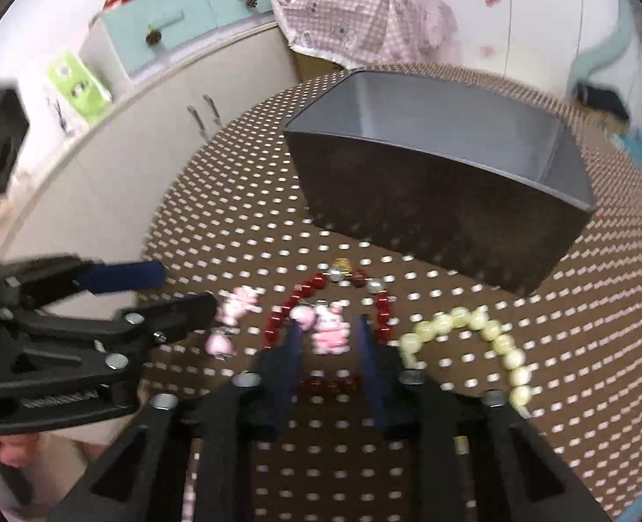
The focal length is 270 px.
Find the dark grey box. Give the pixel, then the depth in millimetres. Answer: (442, 198), 102 mm
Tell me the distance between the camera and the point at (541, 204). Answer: 75 mm
